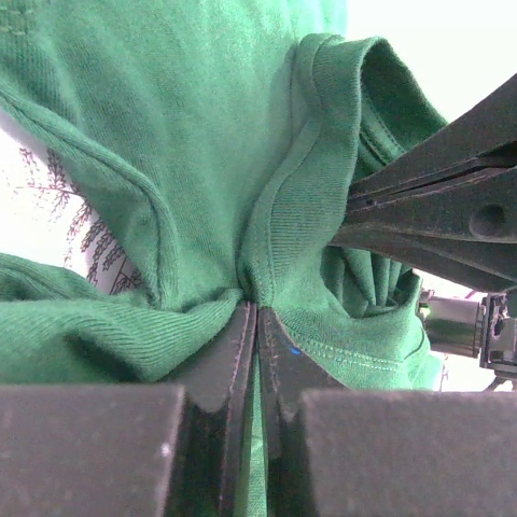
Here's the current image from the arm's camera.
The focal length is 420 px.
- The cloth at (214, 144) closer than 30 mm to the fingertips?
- no
